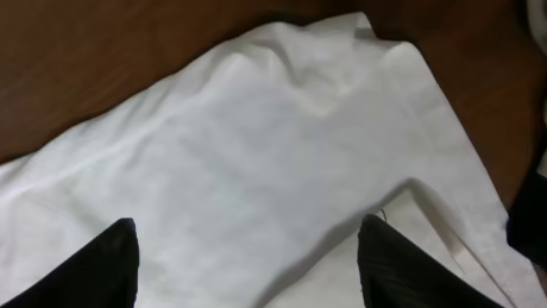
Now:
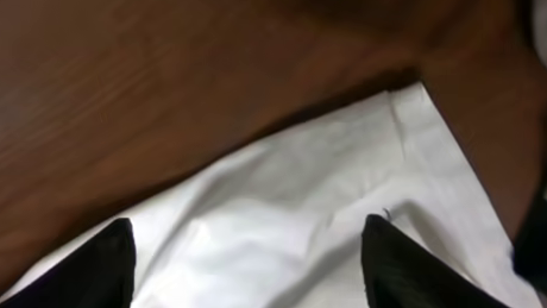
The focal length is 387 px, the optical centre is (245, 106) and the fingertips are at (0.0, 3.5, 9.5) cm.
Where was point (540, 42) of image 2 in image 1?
[533, 22]
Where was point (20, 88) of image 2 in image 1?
[28, 76]
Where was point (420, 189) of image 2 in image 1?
[421, 166]
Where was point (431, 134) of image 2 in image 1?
[433, 112]
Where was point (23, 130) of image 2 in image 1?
[32, 115]
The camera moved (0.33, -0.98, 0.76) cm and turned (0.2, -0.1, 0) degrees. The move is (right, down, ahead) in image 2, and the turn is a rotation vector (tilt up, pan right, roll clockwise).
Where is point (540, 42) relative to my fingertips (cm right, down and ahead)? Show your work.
Match in image 1: (533, 22)
Lens distortion: small
With the camera's turn undone = (533, 22) rotated by (-0.2, 0.1, 0) degrees = (534, 23)
Disparity in y = 23 - 42 = -19 px
Pixels from centre = 23 - 106 = -83 px
Depth = (focal length × move down - pixels from centre × move ahead) / disparity = (387 × (-0.98) - (-83) × 0.76) / (-19) = (-379.26 - (-63.08)) / (-19) = -316.18 / (-19) = 16.6 cm
Right of the camera ≈ 12.8 cm
Down from the camera ≈ -2.8 cm
Offset = (right, down, depth) - fingertips = (12.8, -2.8, 16.6) - (0.0, 3.5, 9.5) = (12.8, -6.3, 7.1) cm
If I closed now, would that point be between the fingertips? no
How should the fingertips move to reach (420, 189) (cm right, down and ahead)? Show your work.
Match in image 1: (421, 166)
Lens distortion: small
With the camera's turn undone = (421, 166) rotated by (-0.2, 0.1, 0) degrees = (422, 167)
Disparity in y = 167 - 189 = -22 px
Pixels from centre = 167 - 106 = 61 px
Depth = (focal length × move down - pixels from centre × move ahead) / disparity = (387 × (-0.98) - 61 × 0.76) / (-22) = (-379.26 - 46.36) / (-22) = -425.62 / (-22) = 19.3 cm
Right of the camera = (x - centre x) × depth / focal length = (420 - 245) × 19.3 / 387 = 8.7 cm
Down from the camera = (y - centre y) × depth / focal length = (189 - 106) × 19.3 / 387 = 4.1 cm
Offset = (right, down, depth) - fingertips = (8.7, 4.1, 19.3) - (0.0, 3.5, 9.5) = (8.7, 0.6, 9.8) cm
If I closed now, would that point be between the fingertips? no
